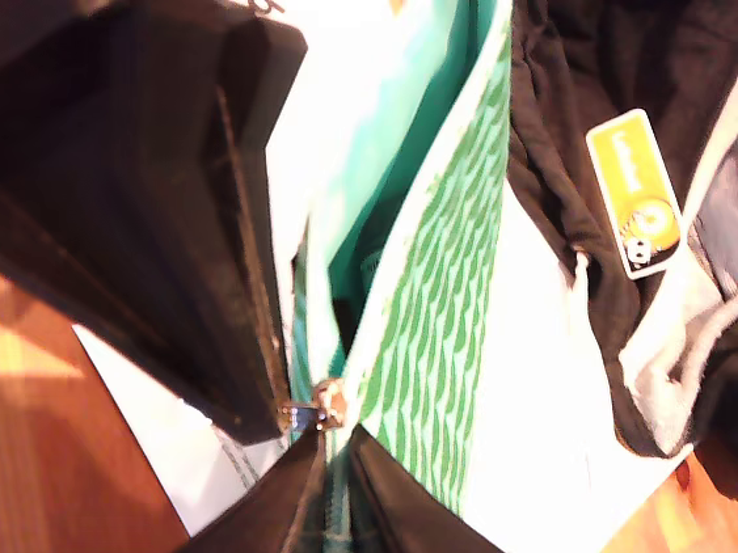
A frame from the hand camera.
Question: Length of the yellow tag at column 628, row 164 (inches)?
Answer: approximately 3.9 in

